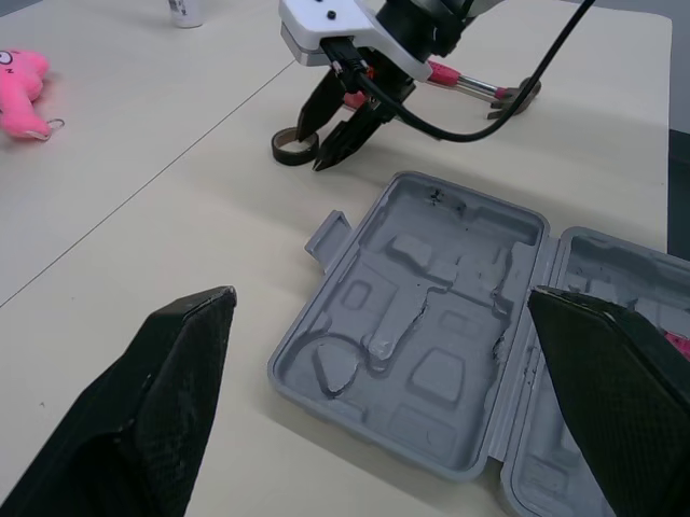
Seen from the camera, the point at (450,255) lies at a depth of 29.6cm.
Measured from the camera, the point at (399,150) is 37.9cm away.
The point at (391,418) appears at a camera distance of 22.6cm.
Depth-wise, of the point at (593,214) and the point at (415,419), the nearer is the point at (415,419).
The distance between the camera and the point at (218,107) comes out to 42.8cm.
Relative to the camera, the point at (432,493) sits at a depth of 20.8cm.
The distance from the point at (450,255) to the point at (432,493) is 15.1cm.
